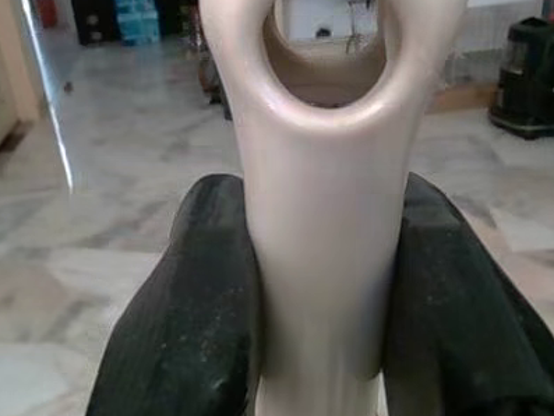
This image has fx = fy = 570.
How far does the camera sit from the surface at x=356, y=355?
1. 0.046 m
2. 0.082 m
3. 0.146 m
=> 2.
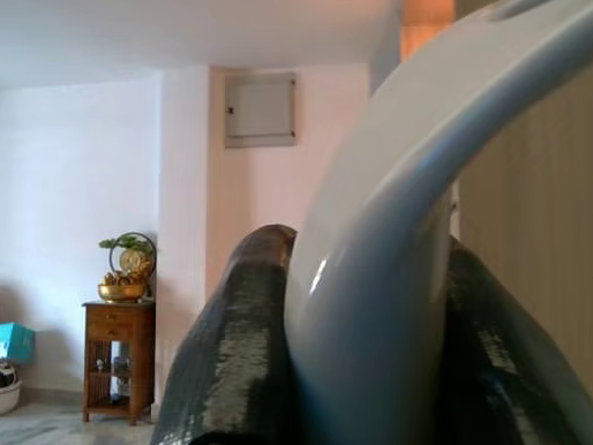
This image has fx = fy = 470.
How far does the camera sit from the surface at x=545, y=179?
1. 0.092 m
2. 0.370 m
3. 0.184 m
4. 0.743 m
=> 4.
